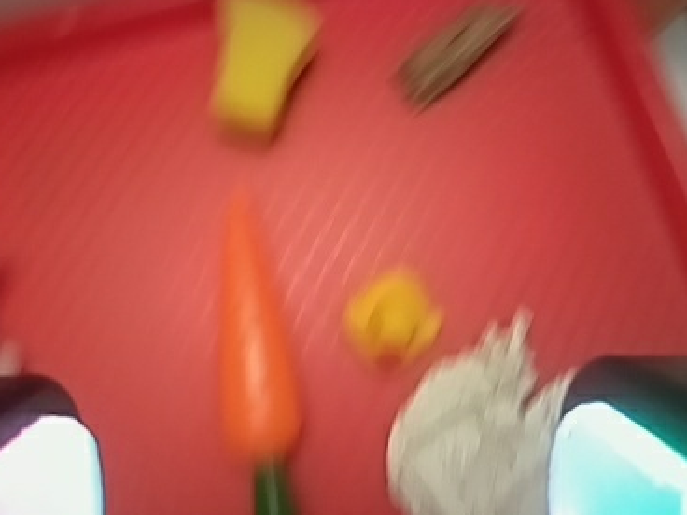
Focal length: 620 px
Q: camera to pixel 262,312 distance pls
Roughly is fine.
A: ~0.24 m
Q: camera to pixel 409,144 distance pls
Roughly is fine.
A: ~0.27 m
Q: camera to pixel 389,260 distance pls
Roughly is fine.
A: ~0.26 m
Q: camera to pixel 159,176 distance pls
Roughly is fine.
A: ~0.26 m
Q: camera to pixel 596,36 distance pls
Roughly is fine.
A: ~0.27 m
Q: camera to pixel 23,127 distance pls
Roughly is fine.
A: ~0.26 m
